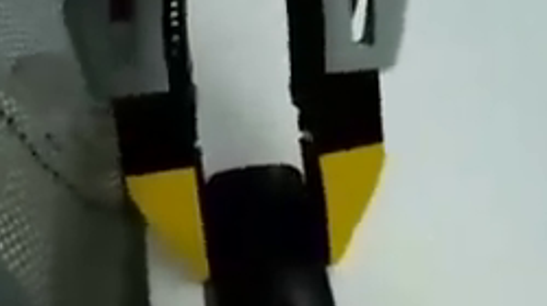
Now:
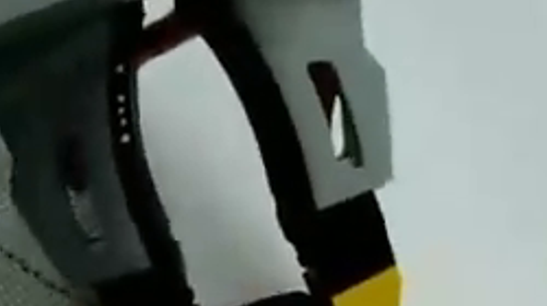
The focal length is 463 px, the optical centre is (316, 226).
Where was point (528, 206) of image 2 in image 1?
[513, 145]
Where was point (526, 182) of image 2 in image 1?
[515, 126]
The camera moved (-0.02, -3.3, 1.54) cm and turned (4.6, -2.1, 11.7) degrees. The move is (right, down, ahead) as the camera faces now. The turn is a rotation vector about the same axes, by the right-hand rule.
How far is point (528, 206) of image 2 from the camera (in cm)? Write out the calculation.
Match in image 1: (513, 145)
Lens distortion: too large to triangulate
Depth by eye ~ 19.1 cm
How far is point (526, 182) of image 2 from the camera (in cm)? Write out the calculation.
Match in image 1: (515, 126)
Lens distortion: too large to triangulate
Depth by eye ~ 19.9 cm
